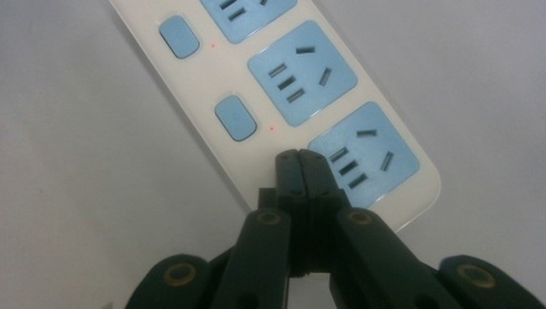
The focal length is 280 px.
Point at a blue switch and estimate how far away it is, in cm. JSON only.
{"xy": [177, 34], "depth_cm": 11.7}
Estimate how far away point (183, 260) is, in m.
0.06
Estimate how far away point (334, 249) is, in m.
0.07
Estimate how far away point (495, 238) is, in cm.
13.9
